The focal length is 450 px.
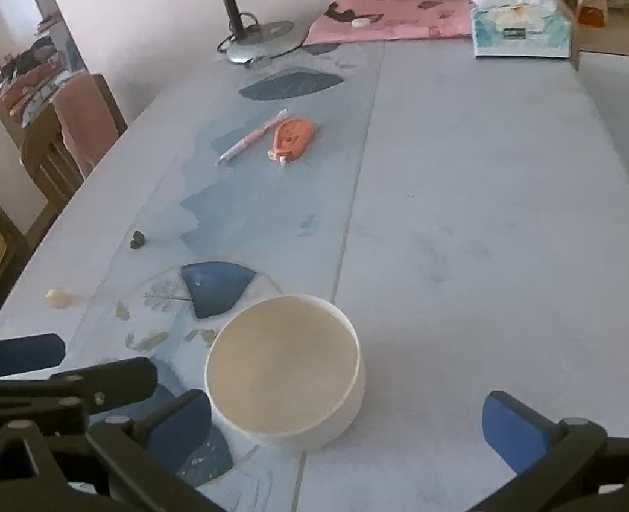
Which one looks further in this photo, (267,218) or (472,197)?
(267,218)

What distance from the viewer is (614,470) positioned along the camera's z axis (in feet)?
0.222

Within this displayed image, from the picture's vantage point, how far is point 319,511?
27.6 cm

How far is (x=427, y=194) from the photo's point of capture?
0.463 meters

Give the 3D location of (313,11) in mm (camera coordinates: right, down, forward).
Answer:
(-12, -609, 1001)

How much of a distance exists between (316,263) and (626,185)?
352 millimetres

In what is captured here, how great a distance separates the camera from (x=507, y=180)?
1.475ft

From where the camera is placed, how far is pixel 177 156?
0.656m

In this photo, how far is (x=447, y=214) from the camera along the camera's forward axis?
43.7 centimetres

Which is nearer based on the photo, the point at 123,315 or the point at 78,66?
the point at 123,315

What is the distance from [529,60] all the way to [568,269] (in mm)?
450

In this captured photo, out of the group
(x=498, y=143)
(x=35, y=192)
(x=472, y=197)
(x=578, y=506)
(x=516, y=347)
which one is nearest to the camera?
(x=578, y=506)

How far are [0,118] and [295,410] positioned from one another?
7.735ft

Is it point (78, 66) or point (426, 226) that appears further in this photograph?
point (78, 66)

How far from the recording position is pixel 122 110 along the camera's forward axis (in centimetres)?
133.5

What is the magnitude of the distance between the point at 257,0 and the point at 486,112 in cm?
74.5

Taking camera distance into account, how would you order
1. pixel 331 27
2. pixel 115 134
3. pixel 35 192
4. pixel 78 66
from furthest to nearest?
pixel 78 66 → pixel 35 192 → pixel 115 134 → pixel 331 27

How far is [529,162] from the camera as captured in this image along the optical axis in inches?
18.21

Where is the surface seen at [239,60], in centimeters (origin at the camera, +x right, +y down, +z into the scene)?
(-15.8, -40.4, 85.7)

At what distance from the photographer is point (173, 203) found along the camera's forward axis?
56.8cm

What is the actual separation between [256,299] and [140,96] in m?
1.133

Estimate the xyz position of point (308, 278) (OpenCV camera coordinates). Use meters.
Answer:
(-0.006, 0.021, 0.424)

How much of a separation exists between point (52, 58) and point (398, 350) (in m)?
4.107
